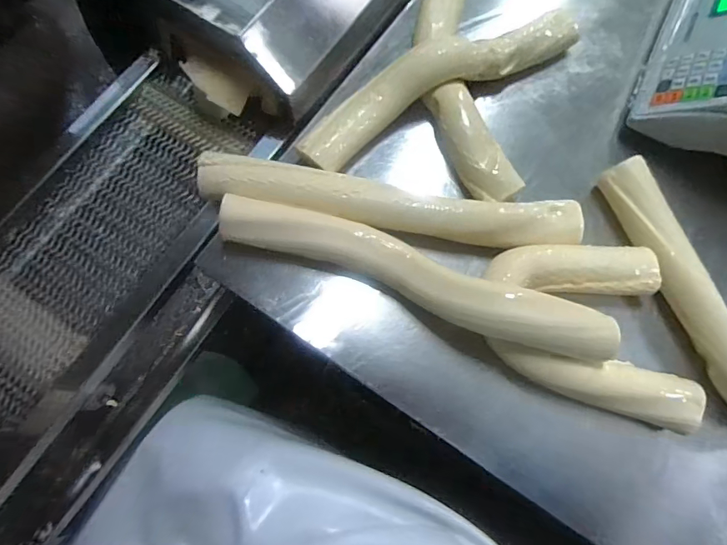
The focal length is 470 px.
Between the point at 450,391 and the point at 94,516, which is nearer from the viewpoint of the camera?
the point at 450,391

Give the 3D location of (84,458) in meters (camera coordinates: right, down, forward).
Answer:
(-0.306, 0.205, 0.514)

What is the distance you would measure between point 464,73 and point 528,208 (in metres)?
0.170

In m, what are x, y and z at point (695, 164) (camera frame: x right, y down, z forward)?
(0.377, -0.123, 0.529)

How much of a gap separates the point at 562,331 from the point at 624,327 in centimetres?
9.3

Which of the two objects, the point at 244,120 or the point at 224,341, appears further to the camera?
the point at 224,341

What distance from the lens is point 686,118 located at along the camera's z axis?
49.6cm

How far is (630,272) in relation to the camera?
0.460m

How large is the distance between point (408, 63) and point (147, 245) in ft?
1.122

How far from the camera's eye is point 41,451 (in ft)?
1.498

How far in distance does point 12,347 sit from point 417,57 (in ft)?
1.711

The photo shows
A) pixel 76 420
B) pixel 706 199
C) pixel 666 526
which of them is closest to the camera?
pixel 666 526

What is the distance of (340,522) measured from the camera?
480 millimetres

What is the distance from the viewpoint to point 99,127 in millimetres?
543

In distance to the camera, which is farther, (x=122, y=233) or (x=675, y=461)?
(x=122, y=233)

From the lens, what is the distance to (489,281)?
0.446 m

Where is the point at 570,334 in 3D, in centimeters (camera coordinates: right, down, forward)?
(18.9, 5.7, 42.6)

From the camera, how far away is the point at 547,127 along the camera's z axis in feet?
1.790

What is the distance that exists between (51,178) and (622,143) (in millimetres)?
663

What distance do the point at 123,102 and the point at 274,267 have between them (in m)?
0.293

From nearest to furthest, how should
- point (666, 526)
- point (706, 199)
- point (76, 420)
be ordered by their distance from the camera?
point (666, 526), point (76, 420), point (706, 199)

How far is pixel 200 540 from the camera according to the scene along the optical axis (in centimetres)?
53.6

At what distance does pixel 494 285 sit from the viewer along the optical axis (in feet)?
1.459
